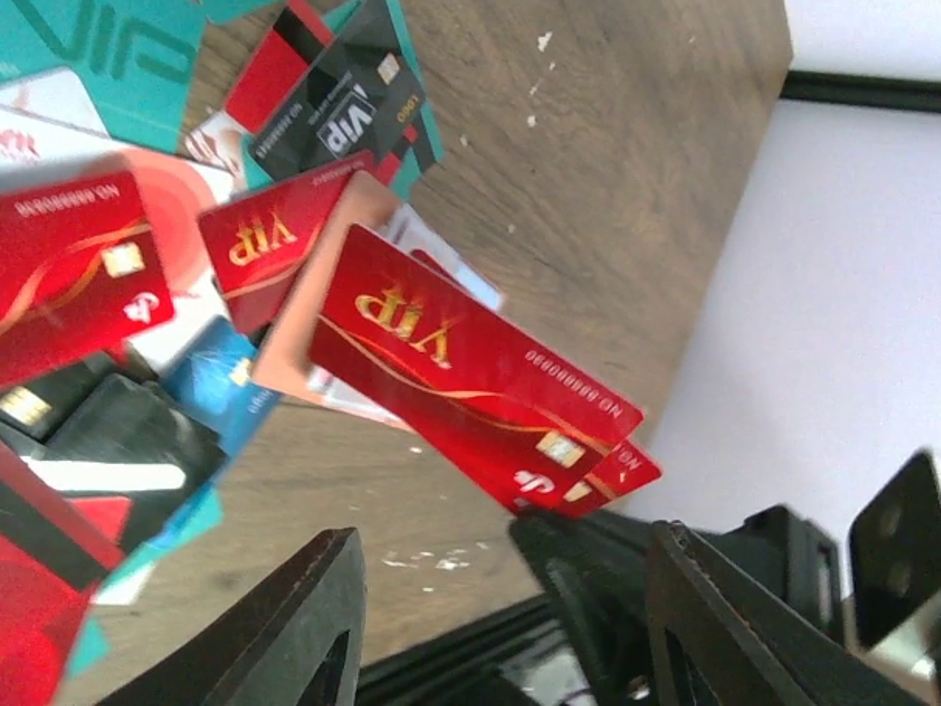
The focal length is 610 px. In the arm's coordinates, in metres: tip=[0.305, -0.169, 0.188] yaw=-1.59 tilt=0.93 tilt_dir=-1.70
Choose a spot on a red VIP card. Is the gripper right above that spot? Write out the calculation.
Red VIP card: pixel (84, 287)
Where the gripper would land: (61, 289)
Error right in the image ≈ 0.006 m
Error up in the image ≈ -0.002 m
Image right, in the arm's axes = (cos(yaw), sin(yaw)) = (cos(-1.59), sin(-1.59)) = (-0.019, -1.000)
Image up, in the arm's axes = (-sin(yaw), cos(yaw)) = (1.000, -0.019)
Move = error right × image right + error up × image up = 0.006 × (-0.019, -1.000) + (-0.002) × (1.000, -0.019) = (-0.002, -0.006) m
Target = tip + move = (0.305, -0.169) + (-0.002, -0.006) = (0.303, -0.175) m
Distance to move = √((-0.002)² + (-0.006)²) = 0.006 m
Lined up (within 0.02 m)? 0.006 < 0.02, so yes
